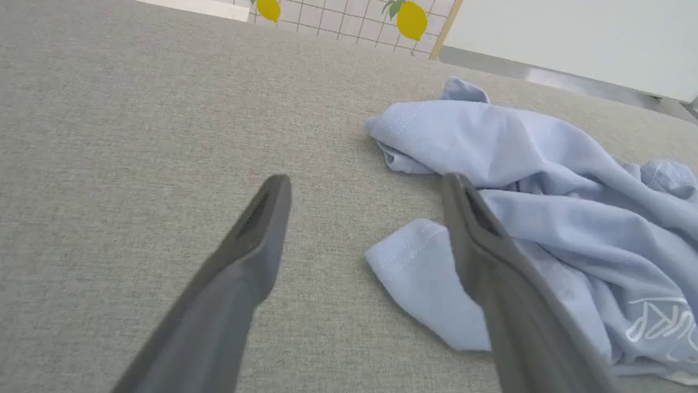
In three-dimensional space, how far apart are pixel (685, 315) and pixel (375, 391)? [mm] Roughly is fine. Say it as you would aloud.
one hundred seventy-four millimetres
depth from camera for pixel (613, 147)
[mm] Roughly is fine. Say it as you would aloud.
four hundred one millimetres
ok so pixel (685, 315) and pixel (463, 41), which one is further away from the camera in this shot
pixel (463, 41)
